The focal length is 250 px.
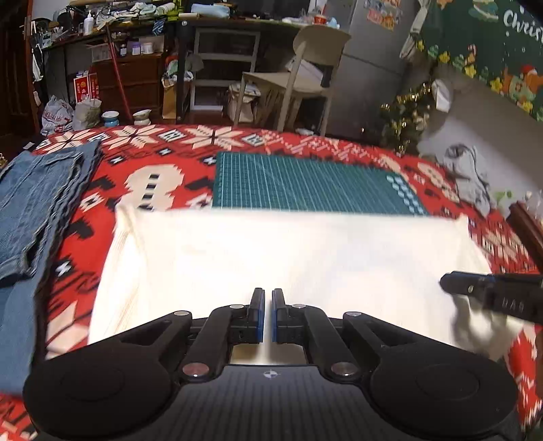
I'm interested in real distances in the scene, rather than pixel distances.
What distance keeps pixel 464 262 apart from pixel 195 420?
1.003ft

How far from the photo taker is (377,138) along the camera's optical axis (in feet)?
5.014

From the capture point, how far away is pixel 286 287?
17.7 centimetres

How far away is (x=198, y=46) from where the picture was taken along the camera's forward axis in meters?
1.352

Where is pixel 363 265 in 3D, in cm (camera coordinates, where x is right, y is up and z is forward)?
(7.9, -2.5, 20.5)

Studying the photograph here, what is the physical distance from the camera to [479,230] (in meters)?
0.330

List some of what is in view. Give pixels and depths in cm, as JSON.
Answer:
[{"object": "white cloth", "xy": [288, 258], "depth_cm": 19.7}, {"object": "red tabletop cover", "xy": [163, 159], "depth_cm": 29.6}, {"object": "dark green cutting mat", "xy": [305, 185], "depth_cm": 30.5}]

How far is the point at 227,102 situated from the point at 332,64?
0.879 metres

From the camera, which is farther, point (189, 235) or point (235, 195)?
point (235, 195)

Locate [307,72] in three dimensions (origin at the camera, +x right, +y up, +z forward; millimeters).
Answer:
(231, 1045, 1351)

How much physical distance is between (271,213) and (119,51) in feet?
5.873

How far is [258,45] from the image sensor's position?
1.412m

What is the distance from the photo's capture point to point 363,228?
0.240 meters

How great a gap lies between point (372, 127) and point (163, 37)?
61.24 inches

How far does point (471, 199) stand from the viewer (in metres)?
0.372

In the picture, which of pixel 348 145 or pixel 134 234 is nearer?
pixel 134 234

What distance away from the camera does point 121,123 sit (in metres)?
1.375

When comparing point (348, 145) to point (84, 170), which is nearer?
point (84, 170)
